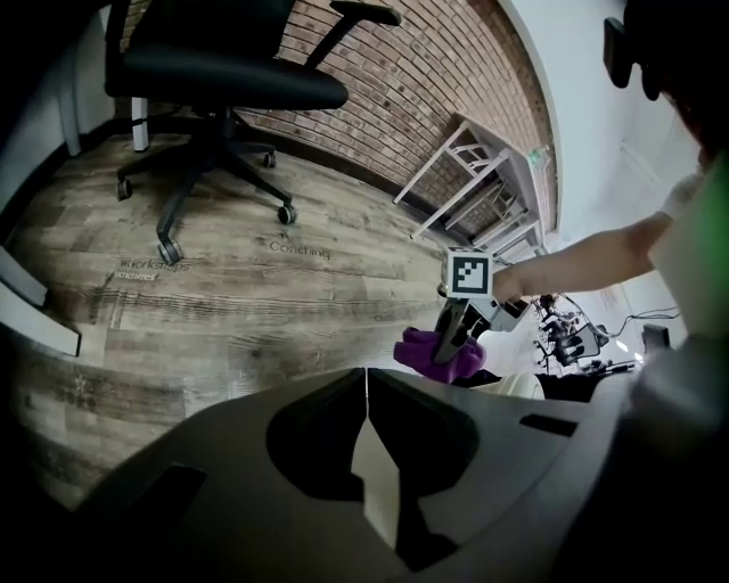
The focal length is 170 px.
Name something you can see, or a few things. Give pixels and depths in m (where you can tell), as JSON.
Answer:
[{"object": "black office chair", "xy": [218, 81]}, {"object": "cloth", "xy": [426, 356], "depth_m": 0.276}, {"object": "white rack", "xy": [484, 172], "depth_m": 0.647}]

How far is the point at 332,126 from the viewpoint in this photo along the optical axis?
0.726 meters

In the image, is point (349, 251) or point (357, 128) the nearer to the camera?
point (349, 251)

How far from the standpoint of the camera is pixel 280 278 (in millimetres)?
464

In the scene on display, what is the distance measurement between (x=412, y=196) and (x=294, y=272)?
116.5 centimetres

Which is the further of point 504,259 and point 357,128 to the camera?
point 504,259

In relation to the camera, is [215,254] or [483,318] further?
[215,254]

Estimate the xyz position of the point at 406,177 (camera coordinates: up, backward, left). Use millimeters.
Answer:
(765, -1097, -299)

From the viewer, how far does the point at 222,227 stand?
0.425 m

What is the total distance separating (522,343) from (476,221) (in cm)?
156.5

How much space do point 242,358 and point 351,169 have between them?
3.673 ft

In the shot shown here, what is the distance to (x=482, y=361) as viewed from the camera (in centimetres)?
25.5

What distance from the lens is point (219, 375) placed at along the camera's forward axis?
27.6cm

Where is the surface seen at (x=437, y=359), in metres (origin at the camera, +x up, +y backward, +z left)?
(-0.124, -0.262, -0.123)

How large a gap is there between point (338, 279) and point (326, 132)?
2.728ft

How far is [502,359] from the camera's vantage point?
1.071 meters

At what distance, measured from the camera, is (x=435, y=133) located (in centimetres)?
83.1

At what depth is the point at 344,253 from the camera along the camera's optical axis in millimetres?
652
